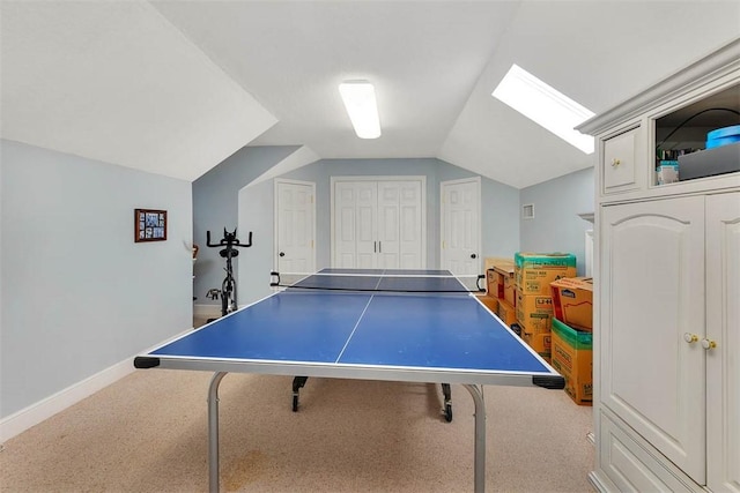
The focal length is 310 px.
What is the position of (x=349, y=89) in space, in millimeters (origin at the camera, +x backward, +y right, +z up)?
(-2357, -152, 1178)

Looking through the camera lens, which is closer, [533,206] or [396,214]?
[533,206]

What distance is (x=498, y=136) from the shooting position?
349cm

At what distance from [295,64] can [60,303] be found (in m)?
2.48

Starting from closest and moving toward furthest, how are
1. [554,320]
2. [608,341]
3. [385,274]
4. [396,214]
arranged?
[608,341] → [554,320] → [385,274] → [396,214]

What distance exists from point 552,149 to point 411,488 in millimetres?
3168

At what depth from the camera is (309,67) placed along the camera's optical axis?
2459 mm

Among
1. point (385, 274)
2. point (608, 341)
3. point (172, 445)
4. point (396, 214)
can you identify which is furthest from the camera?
point (396, 214)

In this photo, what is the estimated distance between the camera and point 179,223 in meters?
3.61

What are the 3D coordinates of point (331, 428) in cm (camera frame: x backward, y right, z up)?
(-209, -26, -121)

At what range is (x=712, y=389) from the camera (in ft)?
3.40

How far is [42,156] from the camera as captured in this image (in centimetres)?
216

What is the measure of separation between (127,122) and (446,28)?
8.01 ft

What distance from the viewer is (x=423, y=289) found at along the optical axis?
259 centimetres

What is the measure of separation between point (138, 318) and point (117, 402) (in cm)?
85

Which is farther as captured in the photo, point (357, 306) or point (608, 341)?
point (357, 306)

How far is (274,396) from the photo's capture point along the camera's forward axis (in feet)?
8.23

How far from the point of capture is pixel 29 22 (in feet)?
5.10

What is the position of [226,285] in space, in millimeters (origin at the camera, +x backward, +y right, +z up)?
(-4371, -2000, -546)

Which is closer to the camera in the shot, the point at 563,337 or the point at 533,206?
the point at 563,337

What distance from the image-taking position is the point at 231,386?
269cm

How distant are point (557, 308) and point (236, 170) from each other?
15.1 ft

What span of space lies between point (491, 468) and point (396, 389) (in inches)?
38.6
